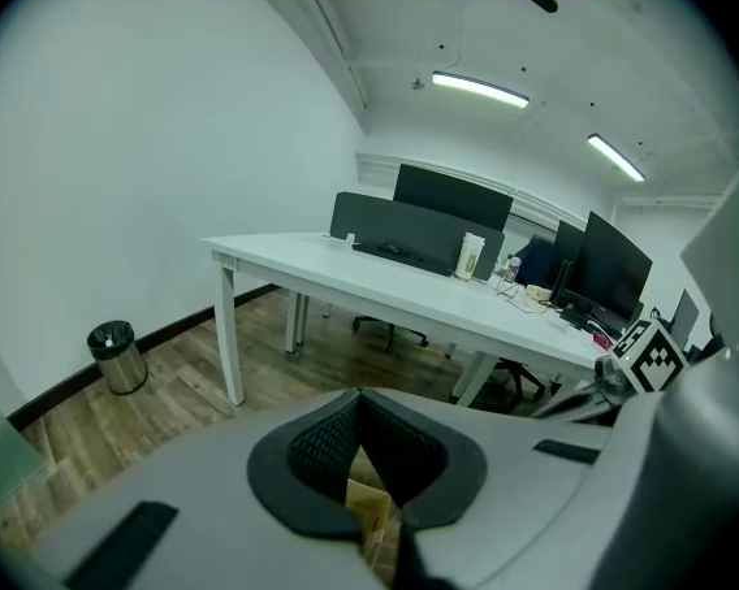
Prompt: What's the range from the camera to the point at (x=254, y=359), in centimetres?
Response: 104.7

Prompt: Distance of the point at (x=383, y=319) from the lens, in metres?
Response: 0.441

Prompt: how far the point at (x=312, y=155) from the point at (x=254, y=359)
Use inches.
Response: 82.4

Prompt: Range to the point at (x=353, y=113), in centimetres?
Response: 233.7

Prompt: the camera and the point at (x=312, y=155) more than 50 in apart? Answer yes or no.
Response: yes

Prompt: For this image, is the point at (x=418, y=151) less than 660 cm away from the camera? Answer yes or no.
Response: yes

